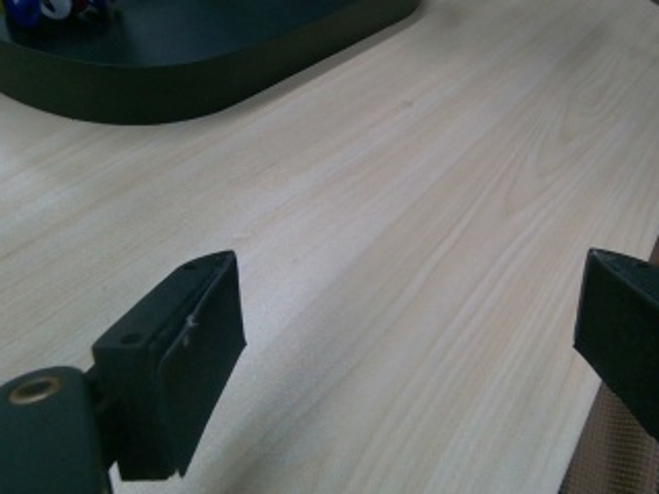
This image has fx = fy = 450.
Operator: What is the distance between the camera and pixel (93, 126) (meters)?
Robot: 0.193 m
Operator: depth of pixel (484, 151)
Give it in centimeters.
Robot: 23.6 cm
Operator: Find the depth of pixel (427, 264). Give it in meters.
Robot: 0.189 m
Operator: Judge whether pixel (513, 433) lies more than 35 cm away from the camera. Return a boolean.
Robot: false
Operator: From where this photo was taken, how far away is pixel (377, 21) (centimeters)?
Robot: 26.9 cm
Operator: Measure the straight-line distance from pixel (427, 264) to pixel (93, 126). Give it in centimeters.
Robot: 15.0 cm
